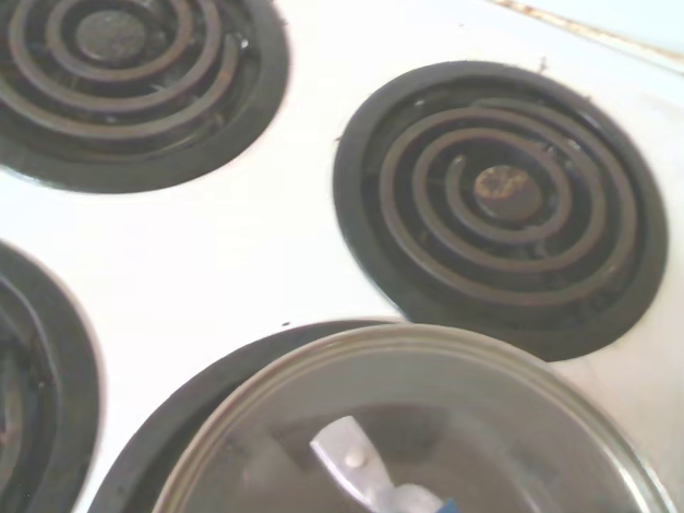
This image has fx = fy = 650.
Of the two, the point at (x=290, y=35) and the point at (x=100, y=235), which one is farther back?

the point at (x=290, y=35)

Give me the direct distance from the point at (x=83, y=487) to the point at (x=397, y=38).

0.292 m

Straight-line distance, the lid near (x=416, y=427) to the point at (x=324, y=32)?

0.243 m

